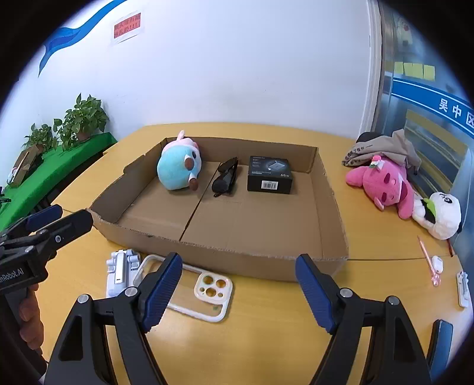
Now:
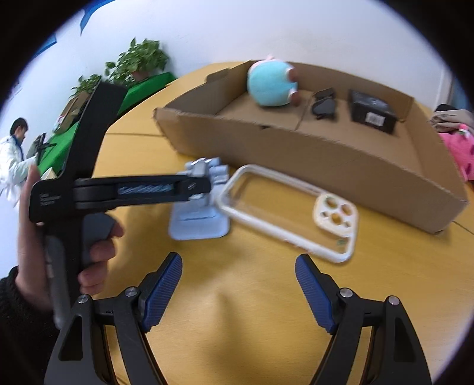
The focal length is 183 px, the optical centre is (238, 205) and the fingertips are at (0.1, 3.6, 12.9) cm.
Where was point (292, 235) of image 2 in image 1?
[177, 306]
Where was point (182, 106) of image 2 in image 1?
[106, 200]
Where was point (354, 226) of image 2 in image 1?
[227, 295]
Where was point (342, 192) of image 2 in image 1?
[221, 270]
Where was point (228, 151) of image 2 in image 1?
[138, 244]
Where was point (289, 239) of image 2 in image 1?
[176, 309]
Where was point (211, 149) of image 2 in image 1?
[128, 242]
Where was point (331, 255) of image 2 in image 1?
[207, 318]
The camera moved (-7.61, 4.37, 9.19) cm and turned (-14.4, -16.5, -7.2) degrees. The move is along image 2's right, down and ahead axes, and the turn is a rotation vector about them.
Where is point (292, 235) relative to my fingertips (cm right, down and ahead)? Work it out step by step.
In image 1: (177, 306)
Lens distortion: too large to triangulate
Depth by eye ≈ 16.7 cm
Right of the camera ≈ 5.2 cm
Down from the camera ≈ 2.9 cm
From the fingertips = (right, down, depth) - fingertips = (5.2, 2.9, 16.7) - (0.1, 3.6, 12.9) = (5.1, -0.7, 3.8) cm
Would the fingertips close on that exact spot? no
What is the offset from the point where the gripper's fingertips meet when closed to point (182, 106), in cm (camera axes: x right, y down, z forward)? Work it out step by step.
In image 1: (106, 200)
Lens distortion: too large to triangulate
Depth by eye ≈ 26.2 cm
Right of the camera ≈ -9.3 cm
Down from the camera ≈ -16.6 cm
From the fingertips = (right, down, depth) - fingertips = (-9.3, -16.6, 26.2) - (0.1, 3.6, 12.9) = (-9.4, -20.2, 13.3) cm
Would the fingertips close on that exact spot? no
